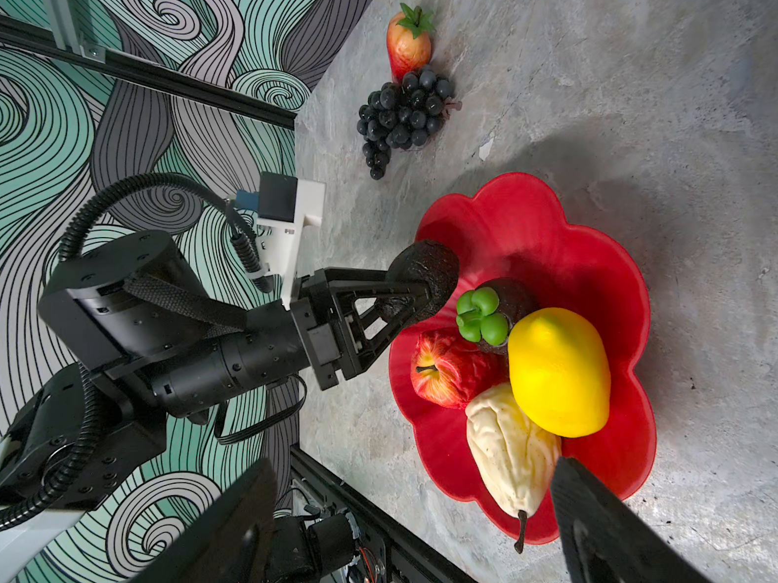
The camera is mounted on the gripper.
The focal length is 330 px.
Question: To get the yellow lemon at pixel (555,345) closer to the gripper, should someone slide it left or right in the camera image?
Answer: left

Question: Starting from the centre of the picture, which direction leads toward the yellow lemon at pixel (555,345), right or left?
Answer: right

